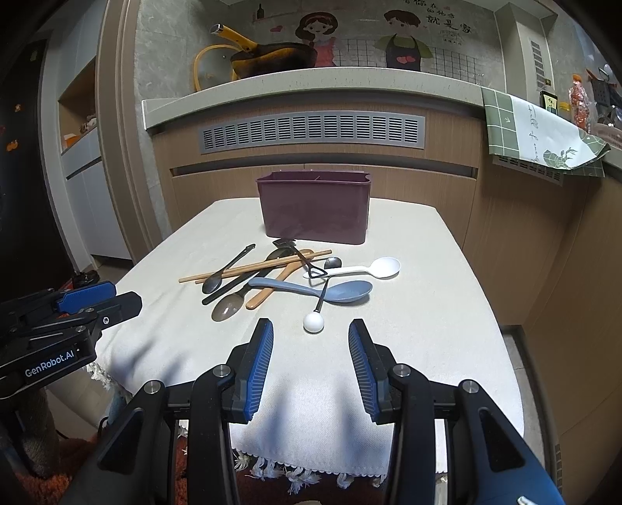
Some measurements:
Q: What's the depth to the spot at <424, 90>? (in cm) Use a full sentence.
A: Measured from the camera, the spot at <424, 90> is 37.3 cm away.
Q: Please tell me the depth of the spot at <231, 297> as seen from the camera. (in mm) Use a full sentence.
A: Relative to the camera, the spot at <231, 297> sits at a depth of 291 mm.
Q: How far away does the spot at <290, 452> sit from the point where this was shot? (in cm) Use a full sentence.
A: Measured from the camera, the spot at <290, 452> is 13.9 cm away.
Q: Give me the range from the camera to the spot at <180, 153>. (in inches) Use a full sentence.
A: The distance from the camera to the spot at <180, 153> is 23.5 in.
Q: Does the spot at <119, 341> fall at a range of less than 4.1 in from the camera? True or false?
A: False
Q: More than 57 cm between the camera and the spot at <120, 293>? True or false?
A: False
